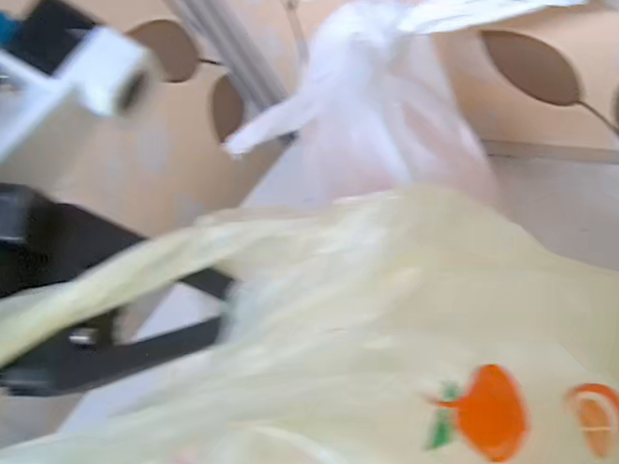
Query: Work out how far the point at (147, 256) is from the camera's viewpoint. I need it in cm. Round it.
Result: 25 cm.
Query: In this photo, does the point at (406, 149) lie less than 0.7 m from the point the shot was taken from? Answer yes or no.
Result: Yes.
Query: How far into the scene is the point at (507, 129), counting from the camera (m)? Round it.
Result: 0.67 m.
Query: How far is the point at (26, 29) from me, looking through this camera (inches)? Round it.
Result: 12 in.
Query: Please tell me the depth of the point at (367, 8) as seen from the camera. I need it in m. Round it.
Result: 0.51 m.
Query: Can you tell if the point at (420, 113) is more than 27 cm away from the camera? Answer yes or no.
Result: Yes.
